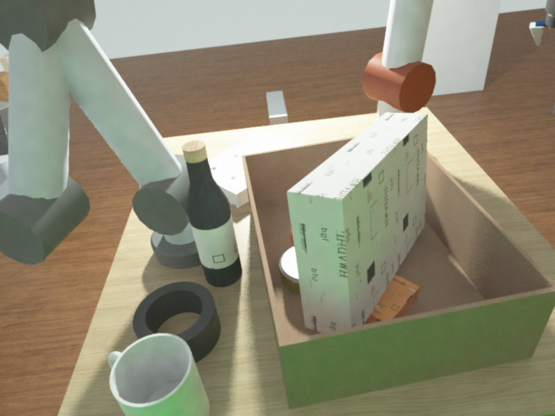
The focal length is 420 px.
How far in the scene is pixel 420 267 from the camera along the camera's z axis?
2.104 ft

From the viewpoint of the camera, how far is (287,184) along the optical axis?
78.0 cm

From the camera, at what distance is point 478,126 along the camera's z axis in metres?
2.65

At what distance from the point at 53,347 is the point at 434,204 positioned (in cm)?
151.4

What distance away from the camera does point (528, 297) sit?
43.6 cm

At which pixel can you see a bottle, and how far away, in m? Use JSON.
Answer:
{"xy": [211, 220], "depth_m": 0.574}

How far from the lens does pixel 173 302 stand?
60.0 centimetres

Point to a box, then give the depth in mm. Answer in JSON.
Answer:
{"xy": [359, 220], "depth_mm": 445}

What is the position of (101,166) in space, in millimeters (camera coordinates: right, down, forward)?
(-1131, -270, 2705)

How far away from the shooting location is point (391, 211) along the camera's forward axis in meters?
0.53

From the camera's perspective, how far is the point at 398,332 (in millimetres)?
434

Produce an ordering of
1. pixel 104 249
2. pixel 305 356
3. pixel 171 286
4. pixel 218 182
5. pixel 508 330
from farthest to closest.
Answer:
1. pixel 104 249
2. pixel 218 182
3. pixel 171 286
4. pixel 508 330
5. pixel 305 356

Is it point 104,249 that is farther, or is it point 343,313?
point 104,249

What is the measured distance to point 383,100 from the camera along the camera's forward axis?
2.709 ft

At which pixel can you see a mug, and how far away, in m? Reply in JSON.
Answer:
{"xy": [157, 378], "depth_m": 0.508}

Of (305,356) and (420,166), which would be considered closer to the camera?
(305,356)

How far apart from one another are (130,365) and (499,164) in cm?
231.3

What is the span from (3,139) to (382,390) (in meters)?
0.69

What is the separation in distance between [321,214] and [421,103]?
500 mm

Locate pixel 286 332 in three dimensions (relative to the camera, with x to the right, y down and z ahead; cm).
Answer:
(1.3, 16.8, 56.8)
